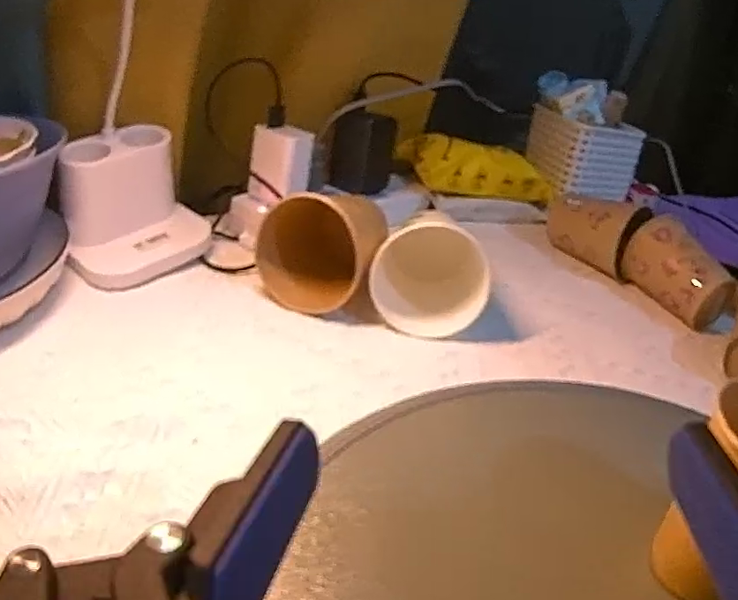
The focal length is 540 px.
[INFO] which farther the surface at (321, 537) vs the surface at (722, 249): The surface at (722, 249).
[INFO] which farther the surface at (240, 175) vs the surface at (395, 499): The surface at (240, 175).
[INFO] which farther the surface at (71, 65) vs the surface at (598, 237): The surface at (598, 237).
[INFO] estimated 3D distance, the surface at (321, 537) to the surface at (31, 226): 250 mm.
[INFO] lens-to-surface at (31, 226) distance: 287 mm.
